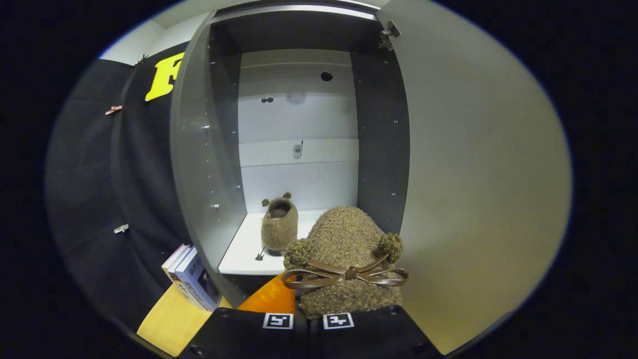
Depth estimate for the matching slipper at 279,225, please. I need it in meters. 0.293 meters
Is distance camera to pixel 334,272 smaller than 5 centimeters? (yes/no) no
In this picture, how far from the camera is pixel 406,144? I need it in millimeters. 280 millimeters
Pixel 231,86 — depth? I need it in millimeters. 368 millimeters
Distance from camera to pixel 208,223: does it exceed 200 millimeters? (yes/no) yes
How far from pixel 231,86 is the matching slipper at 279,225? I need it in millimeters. 405 millimeters
